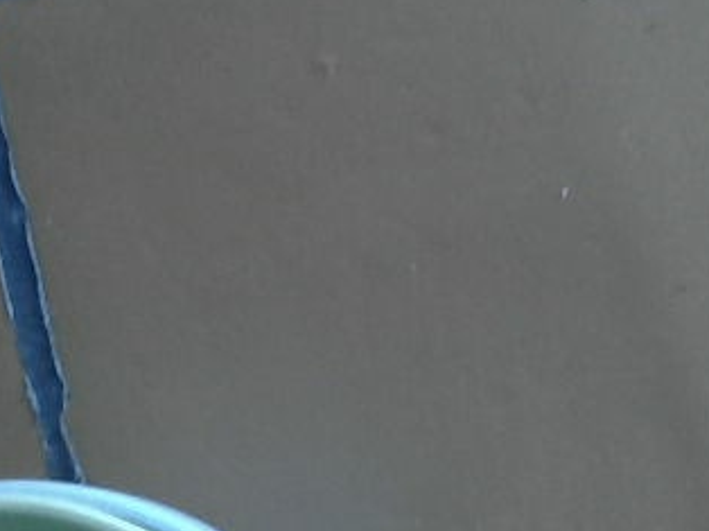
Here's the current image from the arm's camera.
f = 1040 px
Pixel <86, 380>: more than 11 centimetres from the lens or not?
yes
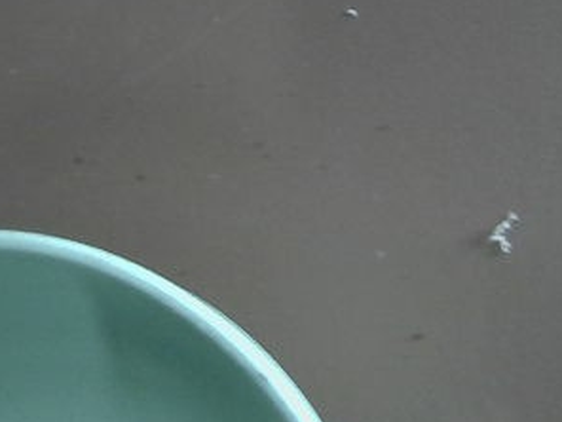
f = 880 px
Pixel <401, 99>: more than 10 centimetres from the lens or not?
yes
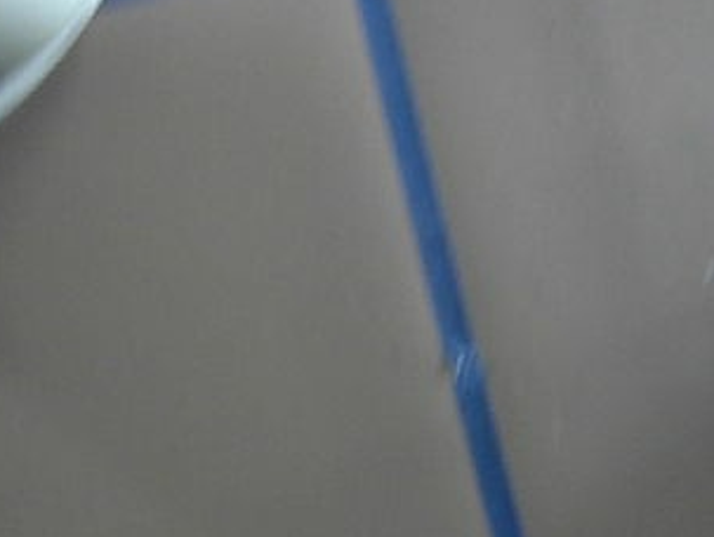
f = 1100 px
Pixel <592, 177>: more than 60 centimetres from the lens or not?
no
